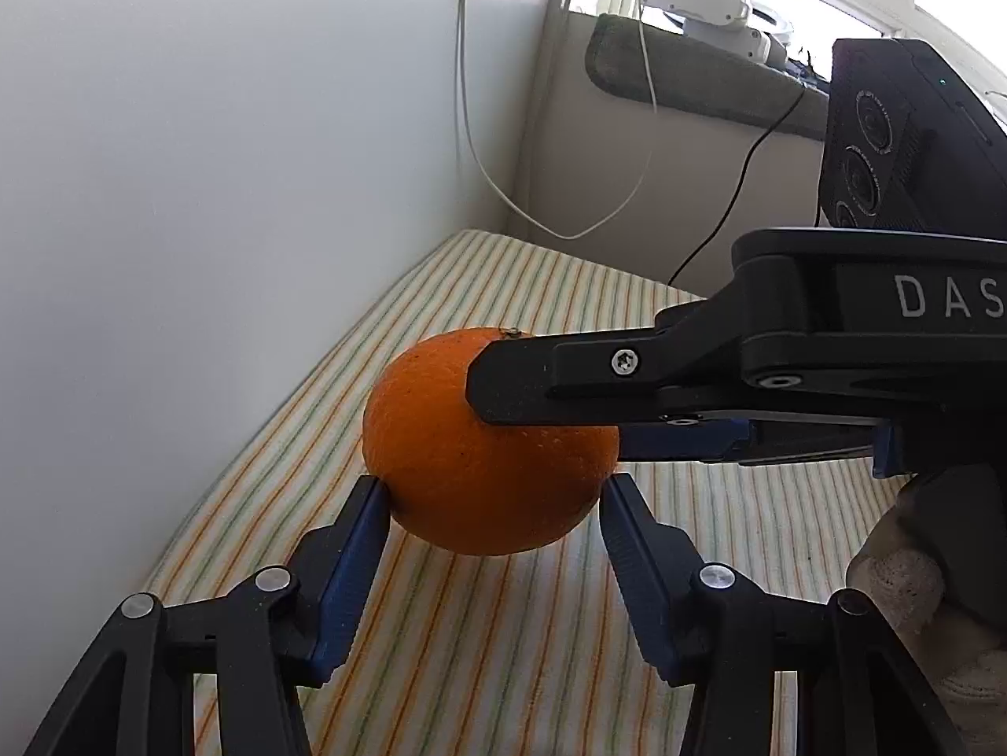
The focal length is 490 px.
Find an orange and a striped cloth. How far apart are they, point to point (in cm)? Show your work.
Orange: at (472, 488), depth ≈ 10.5 cm
Striped cloth: at (494, 715), depth ≈ 11.6 cm
Offset in the image plane ≈ 7.7 cm
Depth offset = 11.6 - 10.5 = 1.1 cm
Total distance = √(offset in the image plane² + depth offset²) = √(7.7² + 1.1²) = 7.8 cm
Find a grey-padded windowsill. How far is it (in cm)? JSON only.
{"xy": [694, 75], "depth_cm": 37.7}
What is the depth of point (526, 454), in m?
0.10
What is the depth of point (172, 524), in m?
0.14
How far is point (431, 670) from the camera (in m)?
0.12
